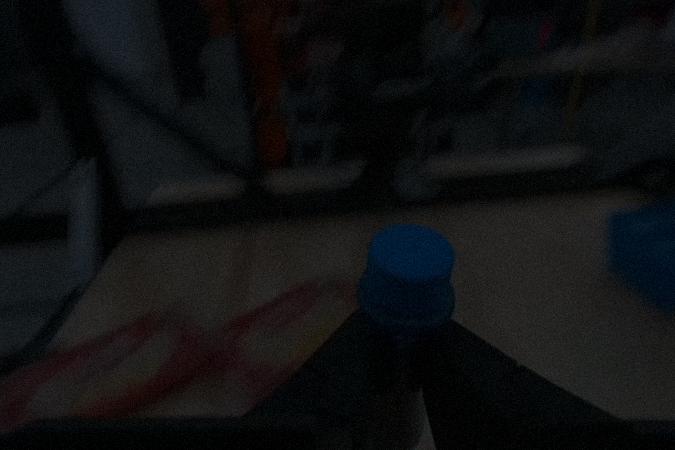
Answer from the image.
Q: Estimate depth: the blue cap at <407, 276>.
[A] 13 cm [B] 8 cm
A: B
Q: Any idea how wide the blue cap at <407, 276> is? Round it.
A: 2 cm
